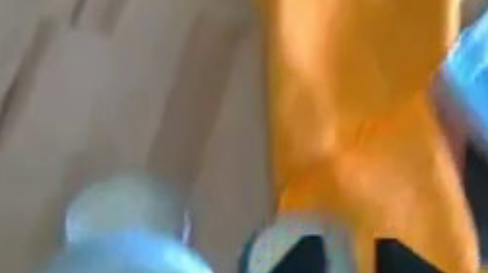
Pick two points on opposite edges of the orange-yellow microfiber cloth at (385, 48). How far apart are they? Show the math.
True span ~ 11.5 cm
Endpoints: (265, 61), (454, 42)
Span in the image = sqrt((454 - 265)**2 + (61 - 42)**2) = 190 px
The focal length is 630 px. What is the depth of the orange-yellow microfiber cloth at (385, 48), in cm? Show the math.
Distance = focal length * true span / span in the image = 630 * 11.5 / 190 = 38.1 cm
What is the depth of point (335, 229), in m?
0.34
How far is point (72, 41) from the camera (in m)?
0.38
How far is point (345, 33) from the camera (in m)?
0.40
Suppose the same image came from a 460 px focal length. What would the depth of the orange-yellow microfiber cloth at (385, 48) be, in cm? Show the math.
Distance = focal length * true span / span in the image = 460 * 11.5 / 190 = 27.8 cm
